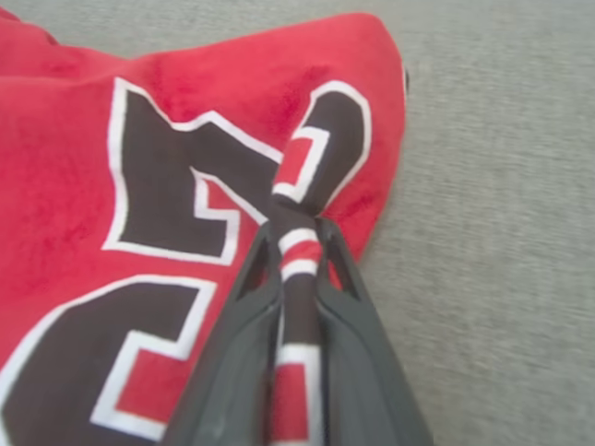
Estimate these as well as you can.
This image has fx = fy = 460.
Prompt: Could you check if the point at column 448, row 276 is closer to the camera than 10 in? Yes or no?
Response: Yes.

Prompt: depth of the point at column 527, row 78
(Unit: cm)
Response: About 15.3 cm.

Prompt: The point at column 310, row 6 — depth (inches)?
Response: About 7.5 in.

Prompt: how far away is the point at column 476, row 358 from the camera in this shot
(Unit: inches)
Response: About 4.3 in.

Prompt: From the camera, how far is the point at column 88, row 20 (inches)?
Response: About 7.8 in.

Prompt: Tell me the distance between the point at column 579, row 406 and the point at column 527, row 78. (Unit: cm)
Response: About 10.7 cm.

